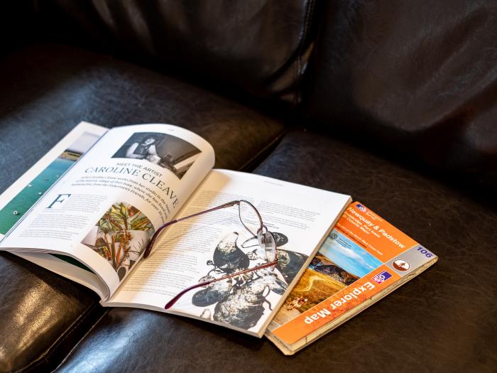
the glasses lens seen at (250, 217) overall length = 46 mm.
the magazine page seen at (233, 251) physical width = 182 mm.
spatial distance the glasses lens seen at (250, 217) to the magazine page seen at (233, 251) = 60 mm.
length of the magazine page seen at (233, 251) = 322 mm.
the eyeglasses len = 157 mm.
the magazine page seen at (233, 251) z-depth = 973 mm.
